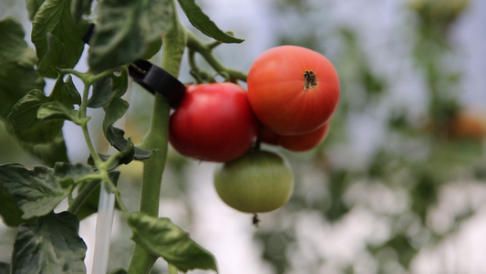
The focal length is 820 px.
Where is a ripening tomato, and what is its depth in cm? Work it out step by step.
Location: (293, 89)
Edge pixels: (250, 69), (335, 109)
Span in pixels = sqrt((335 - 250)^2 + (109 - 69)^2) = 94 px
Physical span: about 6.8 cm
Depth = focal length * physical span / span in pixels = 820 * 6.8 / 94 = 59.3 cm
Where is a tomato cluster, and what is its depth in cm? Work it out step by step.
Location: (260, 117)
Edge pixels: (214, 175), (327, 60)
Span in pixels = sqrt((327 - 214)^2 + (175 - 60)^2) = 161 px
Physical span: about 12.1 cm
Depth = focal length * physical span / span in pixels = 820 * 12.1 / 161 = 61.6 cm
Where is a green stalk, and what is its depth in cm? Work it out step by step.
Location: (212, 58)
Edge pixels: (187, 36), (245, 80)
Span in pixels = sqrt((245 - 187)^2 + (80 - 36)^2) = 73 px
Physical span: about 5.7 cm
Depth = focal length * physical span / span in pixels = 820 * 5.7 / 73 = 64.0 cm
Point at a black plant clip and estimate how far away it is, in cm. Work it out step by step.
Location: (151, 77)
Edge pixels: (86, 32), (182, 98)
Span in pixels = sqrt((182 - 86)^2 + (98 - 32)^2) = 116 px
Physical span: about 7.9 cm
Depth = focal length * physical span / span in pixels = 820 * 7.9 / 116 = 55.8 cm
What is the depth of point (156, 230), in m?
0.443
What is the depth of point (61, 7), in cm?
50.3
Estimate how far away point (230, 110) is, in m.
0.617
